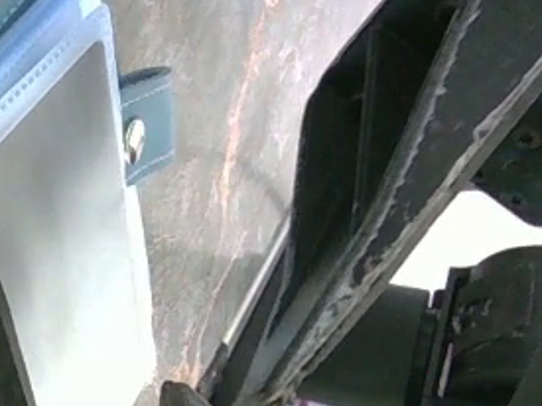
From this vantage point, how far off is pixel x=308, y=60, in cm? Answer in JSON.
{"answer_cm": 41.3}
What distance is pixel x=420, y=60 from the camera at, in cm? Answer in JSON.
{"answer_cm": 18.1}
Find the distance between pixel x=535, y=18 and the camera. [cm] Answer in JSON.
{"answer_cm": 14.4}
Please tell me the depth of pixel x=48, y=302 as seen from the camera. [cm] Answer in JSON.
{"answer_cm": 14.5}
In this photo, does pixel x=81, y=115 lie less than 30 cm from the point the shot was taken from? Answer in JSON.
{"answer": true}
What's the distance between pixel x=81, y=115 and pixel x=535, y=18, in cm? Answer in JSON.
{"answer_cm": 7.1}
